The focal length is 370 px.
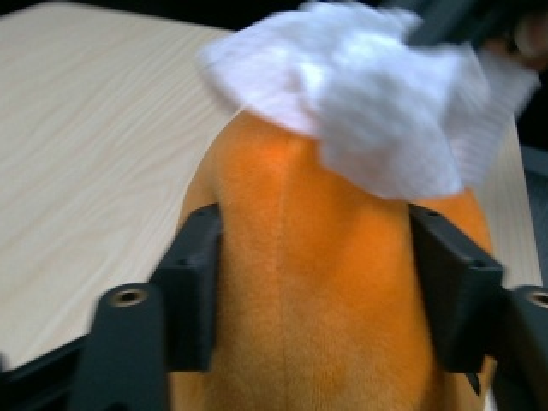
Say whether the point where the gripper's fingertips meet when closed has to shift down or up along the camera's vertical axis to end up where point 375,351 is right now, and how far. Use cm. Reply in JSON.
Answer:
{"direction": "down", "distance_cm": 2.4}

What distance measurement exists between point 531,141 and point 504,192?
1.139m

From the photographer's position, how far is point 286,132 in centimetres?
8.8

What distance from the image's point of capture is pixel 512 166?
10.78 inches

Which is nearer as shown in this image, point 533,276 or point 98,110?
point 533,276

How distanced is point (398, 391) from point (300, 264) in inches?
1.26

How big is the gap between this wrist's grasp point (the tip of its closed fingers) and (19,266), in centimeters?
17.2

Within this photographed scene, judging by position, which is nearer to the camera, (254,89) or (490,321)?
(490,321)

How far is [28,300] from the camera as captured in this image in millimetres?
183

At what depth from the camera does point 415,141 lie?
0.101 m

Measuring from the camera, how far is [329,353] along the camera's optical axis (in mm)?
75

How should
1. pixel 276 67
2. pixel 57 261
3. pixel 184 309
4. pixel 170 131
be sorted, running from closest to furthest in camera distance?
pixel 184 309, pixel 276 67, pixel 57 261, pixel 170 131

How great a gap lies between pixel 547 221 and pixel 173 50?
1210 millimetres

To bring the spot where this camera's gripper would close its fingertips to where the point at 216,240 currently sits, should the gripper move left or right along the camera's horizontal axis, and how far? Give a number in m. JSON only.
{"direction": "left", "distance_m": 0.025}

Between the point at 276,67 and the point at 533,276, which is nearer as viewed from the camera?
the point at 276,67

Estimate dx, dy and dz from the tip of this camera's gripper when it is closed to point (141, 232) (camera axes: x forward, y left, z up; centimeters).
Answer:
(10.5, 8.9, -0.9)

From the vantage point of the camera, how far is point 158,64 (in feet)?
1.240

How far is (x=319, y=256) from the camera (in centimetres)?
8.2

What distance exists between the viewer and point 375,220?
88 millimetres

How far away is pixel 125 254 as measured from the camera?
20.6 cm

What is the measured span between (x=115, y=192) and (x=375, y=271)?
20.4 centimetres

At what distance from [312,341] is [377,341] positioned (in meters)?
0.014

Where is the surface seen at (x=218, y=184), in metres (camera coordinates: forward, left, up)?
(0.095, 0.014, 0.005)

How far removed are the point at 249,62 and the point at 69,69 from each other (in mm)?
335

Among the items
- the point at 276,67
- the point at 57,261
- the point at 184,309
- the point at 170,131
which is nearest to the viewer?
the point at 184,309

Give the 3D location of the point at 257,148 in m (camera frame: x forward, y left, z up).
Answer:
(0.091, 0.004, 0.014)

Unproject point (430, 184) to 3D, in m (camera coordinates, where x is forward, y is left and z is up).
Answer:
(0.087, -0.037, 0.005)
